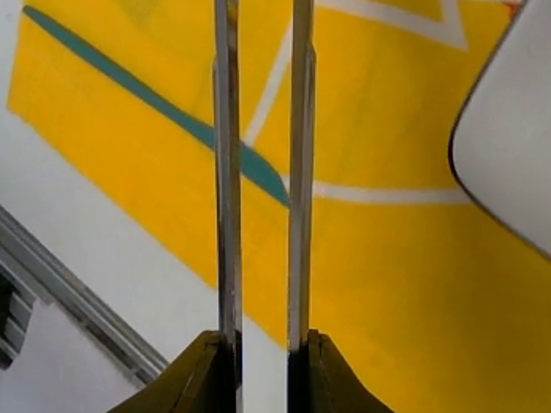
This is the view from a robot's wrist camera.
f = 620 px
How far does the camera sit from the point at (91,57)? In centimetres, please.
34.6
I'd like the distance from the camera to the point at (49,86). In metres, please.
0.372
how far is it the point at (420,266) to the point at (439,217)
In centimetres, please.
2.6
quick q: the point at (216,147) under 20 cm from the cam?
No.
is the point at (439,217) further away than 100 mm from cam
Yes.
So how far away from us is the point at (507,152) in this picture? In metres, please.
0.222
